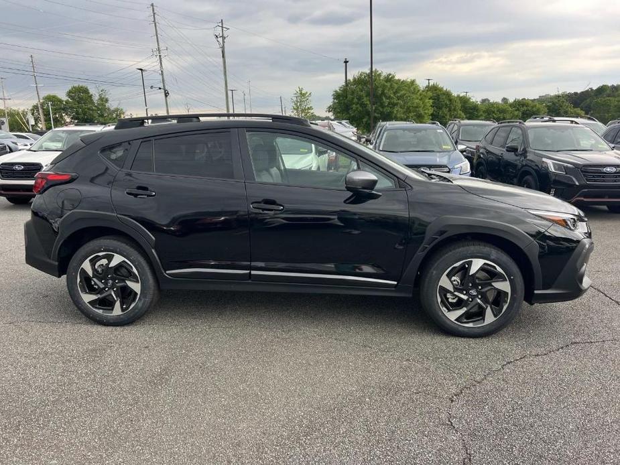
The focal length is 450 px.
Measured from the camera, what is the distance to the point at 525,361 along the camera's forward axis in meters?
3.33

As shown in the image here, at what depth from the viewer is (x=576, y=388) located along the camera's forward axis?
2.97 metres

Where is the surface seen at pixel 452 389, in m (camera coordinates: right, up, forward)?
(0.93, -1.03, 2.97)

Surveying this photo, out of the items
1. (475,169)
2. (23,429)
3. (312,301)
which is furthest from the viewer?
(475,169)

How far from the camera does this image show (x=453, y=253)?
3547mm

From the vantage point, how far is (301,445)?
2.47 m

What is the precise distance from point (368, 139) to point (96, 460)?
12.2 m

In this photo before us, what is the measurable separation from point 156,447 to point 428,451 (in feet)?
4.78

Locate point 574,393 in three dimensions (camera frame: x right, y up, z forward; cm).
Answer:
(169, -103, 291)

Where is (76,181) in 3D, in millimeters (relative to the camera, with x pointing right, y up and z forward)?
(-2003, 434, 3906)

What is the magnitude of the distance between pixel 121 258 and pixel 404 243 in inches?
92.5

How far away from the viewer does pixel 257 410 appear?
2.77 metres

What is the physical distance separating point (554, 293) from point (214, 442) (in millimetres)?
2768

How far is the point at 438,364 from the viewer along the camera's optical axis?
329 centimetres

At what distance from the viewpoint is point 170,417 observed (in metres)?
2.71

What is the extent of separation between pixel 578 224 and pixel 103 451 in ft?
12.2

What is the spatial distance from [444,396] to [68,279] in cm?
317

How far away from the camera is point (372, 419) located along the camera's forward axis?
8.78 feet

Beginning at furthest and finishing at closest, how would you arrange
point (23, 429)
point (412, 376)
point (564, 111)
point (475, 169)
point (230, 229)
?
point (564, 111) > point (475, 169) > point (230, 229) > point (412, 376) > point (23, 429)

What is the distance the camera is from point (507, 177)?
942cm

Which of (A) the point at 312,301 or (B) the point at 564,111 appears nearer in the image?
(A) the point at 312,301

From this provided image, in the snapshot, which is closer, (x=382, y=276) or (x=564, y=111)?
(x=382, y=276)
